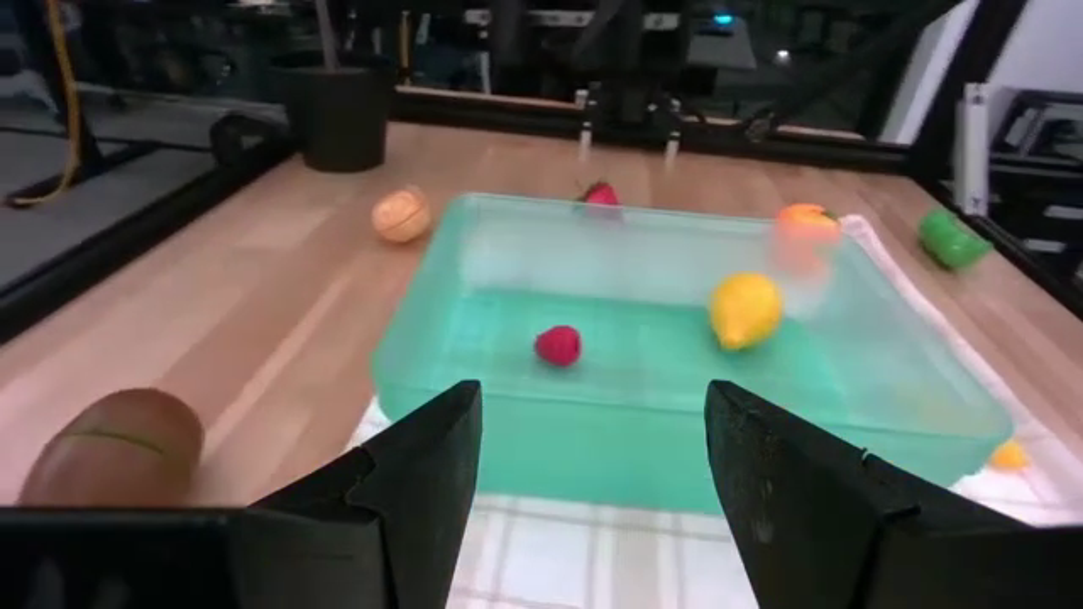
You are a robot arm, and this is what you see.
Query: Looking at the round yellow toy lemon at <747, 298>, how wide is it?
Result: ~4.5 centimeters
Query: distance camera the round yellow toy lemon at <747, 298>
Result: ~33.1 centimeters
